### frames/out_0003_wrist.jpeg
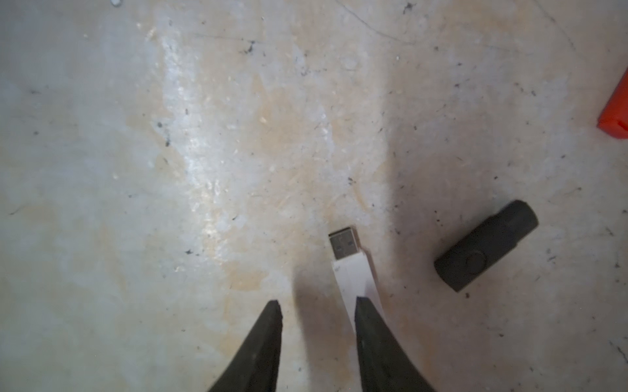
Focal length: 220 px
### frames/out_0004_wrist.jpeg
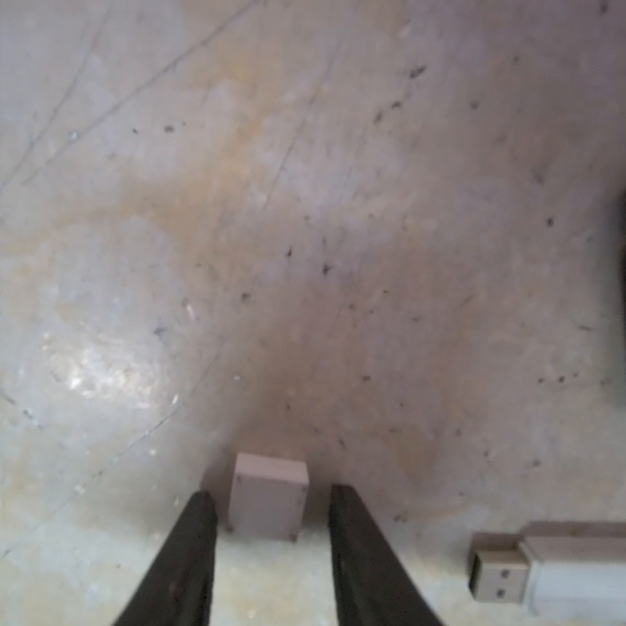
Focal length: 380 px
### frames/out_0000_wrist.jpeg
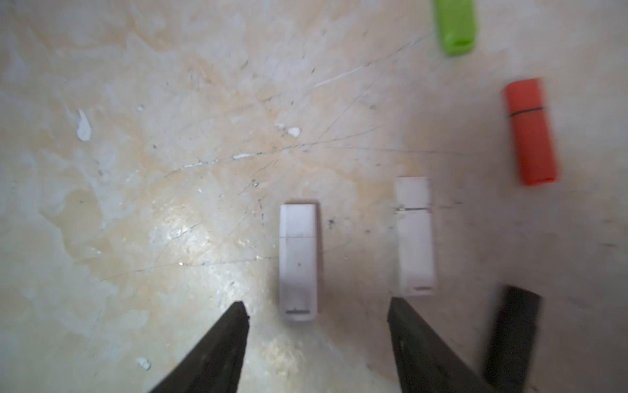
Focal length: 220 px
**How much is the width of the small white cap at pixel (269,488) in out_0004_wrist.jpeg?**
roughly 0.7 inches

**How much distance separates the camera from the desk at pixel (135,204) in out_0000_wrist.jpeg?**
Maybe 4.9 inches.

